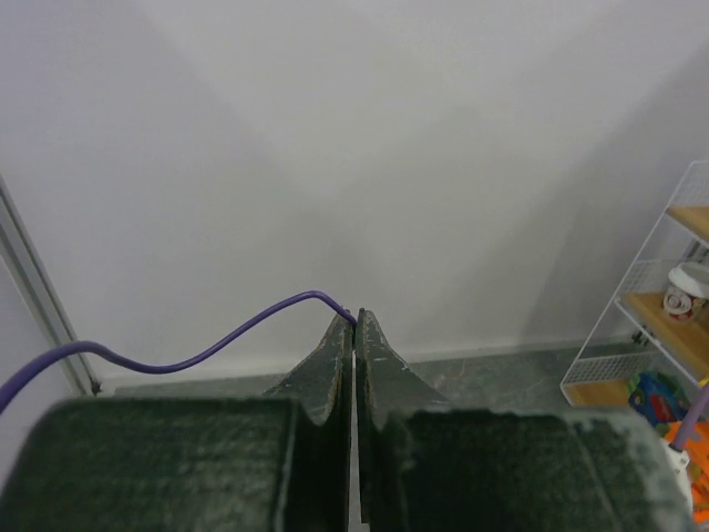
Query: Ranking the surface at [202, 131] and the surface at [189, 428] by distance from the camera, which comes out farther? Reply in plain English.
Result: Of the surface at [202, 131] and the surface at [189, 428], the more distant from the viewpoint is the surface at [202, 131].
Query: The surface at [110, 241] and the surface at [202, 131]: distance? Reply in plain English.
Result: The surface at [202, 131] lies at a distance from the surface at [110, 241] of about 23.3 centimeters.
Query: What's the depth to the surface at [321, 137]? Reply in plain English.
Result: From the viewpoint of this photo, the surface at [321, 137] is 61.9 centimeters away.
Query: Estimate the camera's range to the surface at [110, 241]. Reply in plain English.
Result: The surface at [110, 241] appears at a camera distance of 65.9 centimeters.
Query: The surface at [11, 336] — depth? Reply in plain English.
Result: From the viewpoint of this photo, the surface at [11, 336] is 62.2 centimeters away.
